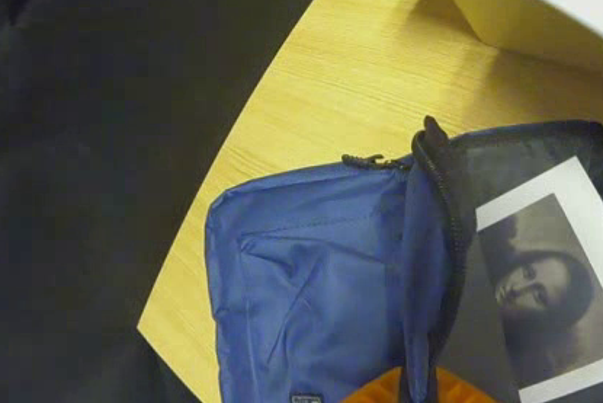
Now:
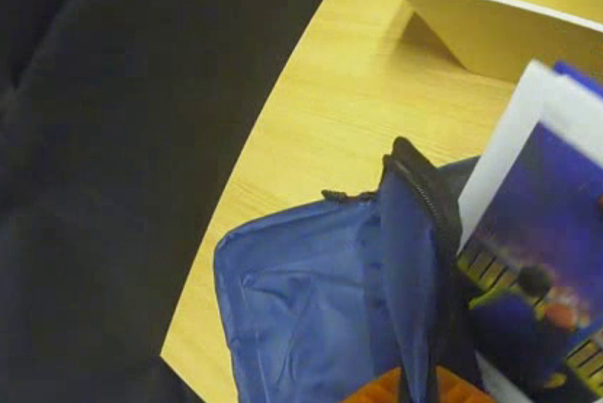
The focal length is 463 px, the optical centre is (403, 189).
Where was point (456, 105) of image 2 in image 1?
[469, 76]
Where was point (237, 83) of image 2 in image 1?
[241, 45]
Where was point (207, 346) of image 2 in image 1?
[187, 319]
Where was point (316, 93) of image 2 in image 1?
[321, 60]
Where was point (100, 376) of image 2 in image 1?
[73, 343]
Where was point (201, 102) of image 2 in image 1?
[202, 60]
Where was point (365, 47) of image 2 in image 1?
[377, 15]
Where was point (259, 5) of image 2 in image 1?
out of view
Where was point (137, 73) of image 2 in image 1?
[139, 23]
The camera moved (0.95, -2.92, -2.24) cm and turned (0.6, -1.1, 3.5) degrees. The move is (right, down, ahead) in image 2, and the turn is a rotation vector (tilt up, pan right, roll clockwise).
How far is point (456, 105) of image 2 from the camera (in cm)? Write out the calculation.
In image 1: (469, 76)
Lens distortion: too large to triangulate
Depth by eye ≈ 46.3 cm
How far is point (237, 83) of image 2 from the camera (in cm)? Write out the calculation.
In image 1: (241, 45)
Lens distortion: too large to triangulate
Depth by eye ≈ 52.6 cm
